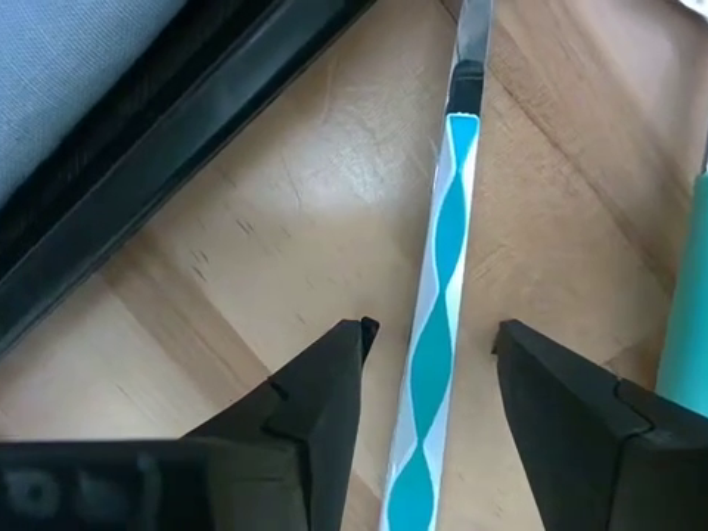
To get my fingers lined up with the tray at (146, 162), which way and how far do I move sideways? I need it in centimetres. It's 5.9 cm left.
Is the solid teal handle at (704, 280) located at the right of the gripper, in this picture? Answer yes or no. yes
Homework: in the wrist camera image, how far above or below the gripper axis is the solid teal handle at (704, 280)? I need it in centimetres. Just 2.1 cm up.
wrist camera: gripper needs up or down to point at the tray at (146, 162)? Up, in its own frame.
